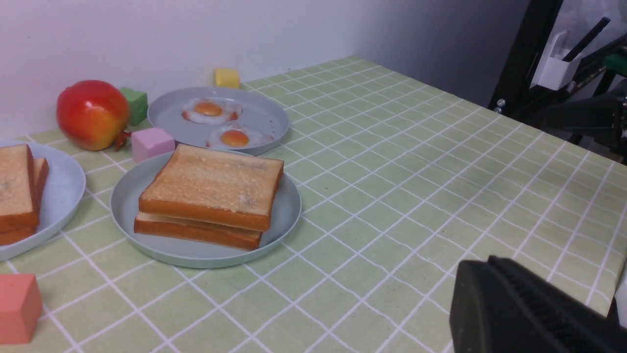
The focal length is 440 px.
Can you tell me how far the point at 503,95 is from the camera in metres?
0.853

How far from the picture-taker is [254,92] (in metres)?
0.736

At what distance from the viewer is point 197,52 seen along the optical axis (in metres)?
0.662

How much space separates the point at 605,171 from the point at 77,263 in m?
0.727

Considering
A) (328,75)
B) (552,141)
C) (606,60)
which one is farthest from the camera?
(606,60)

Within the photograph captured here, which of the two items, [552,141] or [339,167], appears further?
[552,141]

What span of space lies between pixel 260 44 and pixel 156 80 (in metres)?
0.204

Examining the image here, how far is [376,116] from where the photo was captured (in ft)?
2.405

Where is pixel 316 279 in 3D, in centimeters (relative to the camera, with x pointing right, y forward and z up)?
(0.0, 40.4, -8.9)

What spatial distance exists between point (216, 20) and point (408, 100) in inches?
14.39

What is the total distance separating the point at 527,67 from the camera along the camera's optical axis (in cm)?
81.1

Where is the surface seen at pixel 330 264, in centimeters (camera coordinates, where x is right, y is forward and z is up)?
(1.3, 42.3, -7.9)

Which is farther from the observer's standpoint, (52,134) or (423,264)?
(52,134)

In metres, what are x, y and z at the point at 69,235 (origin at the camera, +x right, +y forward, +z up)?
(-0.223, 0.401, -0.048)

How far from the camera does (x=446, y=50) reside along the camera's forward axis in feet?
4.462

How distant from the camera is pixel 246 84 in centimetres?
76.1

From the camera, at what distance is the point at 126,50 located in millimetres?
576

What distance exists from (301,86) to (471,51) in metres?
0.971

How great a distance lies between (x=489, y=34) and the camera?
1.593m

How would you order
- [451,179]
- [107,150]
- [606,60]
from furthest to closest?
1. [606,60]
2. [451,179]
3. [107,150]

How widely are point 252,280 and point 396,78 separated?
0.632m

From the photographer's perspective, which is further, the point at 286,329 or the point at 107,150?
the point at 107,150

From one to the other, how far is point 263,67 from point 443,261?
0.492 m
